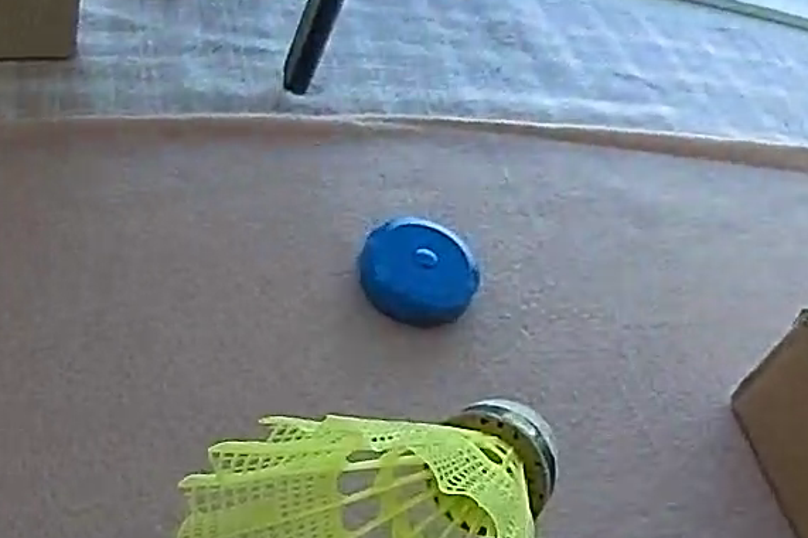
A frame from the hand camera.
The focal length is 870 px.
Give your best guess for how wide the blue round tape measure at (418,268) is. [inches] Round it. 2in
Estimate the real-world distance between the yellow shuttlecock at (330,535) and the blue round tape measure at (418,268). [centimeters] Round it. 22cm
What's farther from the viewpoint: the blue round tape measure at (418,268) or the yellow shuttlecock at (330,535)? the blue round tape measure
